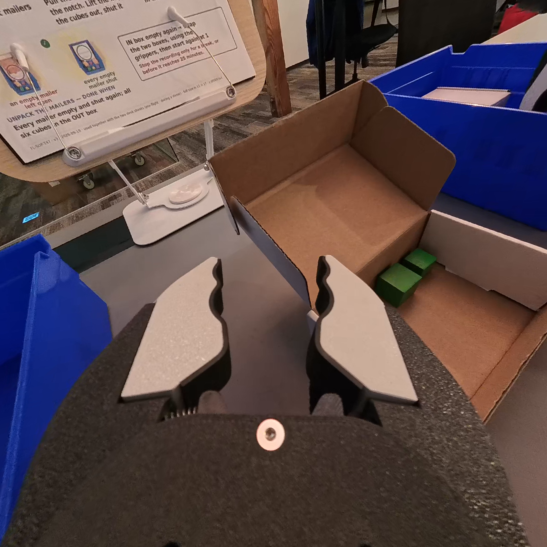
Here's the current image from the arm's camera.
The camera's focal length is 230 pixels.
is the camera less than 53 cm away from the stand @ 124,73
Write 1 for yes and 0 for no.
1
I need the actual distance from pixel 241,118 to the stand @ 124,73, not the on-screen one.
340.9 cm
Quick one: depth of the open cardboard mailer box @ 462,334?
18.7 cm
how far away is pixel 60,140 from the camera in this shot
22.9 cm
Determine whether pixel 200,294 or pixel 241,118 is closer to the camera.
Pixel 200,294
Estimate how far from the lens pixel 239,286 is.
26.6 cm
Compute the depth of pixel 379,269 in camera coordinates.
20.6 cm
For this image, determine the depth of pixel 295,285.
16.9 cm
